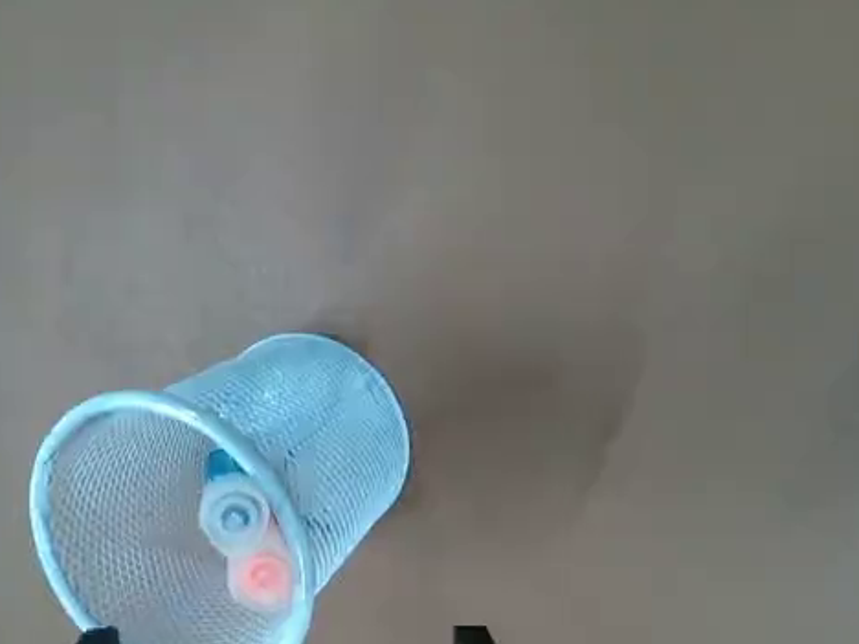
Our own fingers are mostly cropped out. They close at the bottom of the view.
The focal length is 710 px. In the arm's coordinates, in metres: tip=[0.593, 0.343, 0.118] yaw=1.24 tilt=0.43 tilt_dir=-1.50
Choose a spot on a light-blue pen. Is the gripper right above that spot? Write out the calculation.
Light-blue pen: pixel (232, 510)
Where the gripper would land: (434, 460)
Offset right in the image ≈ -0.030 m
Offset up in the image ≈ 0.015 m (as if seen from straight overhead; perspective puts the point's pixel below the landing spot)
Image right, in the arm's axes = (cos(yaw), sin(yaw)) = (cos(1.24), sin(1.24)) = (0.325, 0.946)
Image up, in the arm's axes = (-sin(yaw), cos(yaw)) = (-0.946, 0.325)
Move = offset right * image right + offset up * image up = -0.030 * (0.325, 0.946) + 0.015 * (-0.946, 0.325) = (-0.024, -0.024) m
Target = tip + move = (0.593, 0.343) + (-0.024, -0.024) = (0.569, 0.319) m
Distance to move = sqrt((-0.024)^2 + (-0.024)^2) = 0.034 m
Lined up (within 0.02 m)? 0.034 >= 0.02, so no
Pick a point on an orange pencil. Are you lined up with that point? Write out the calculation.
Orange pencil: pixel (261, 577)
Where the gripper would land: (434, 460)
Offset right in the image ≈ -0.021 m
Offset up in the image ≈ -0.002 m
Image right, in the arm's axes = (cos(yaw), sin(yaw)) = (cos(1.24), sin(1.24)) = (0.325, 0.946)
Image up, in the arm's axes = (-sin(yaw), cos(yaw)) = (-0.946, 0.325)
Move = offset right * image right + offset up * image up = -0.021 * (0.325, 0.946) + (-0.002) * (-0.946, 0.325) = (-0.005, -0.021) m
Target = tip + move = (0.593, 0.343) + (-0.005, -0.021) = (0.588, 0.322) m
Distance to move = sqrt((-0.005)^2 + (-0.021)^2) = 0.022 m
Lined up (within 0.02 m)? 0.022 >= 0.02, so no
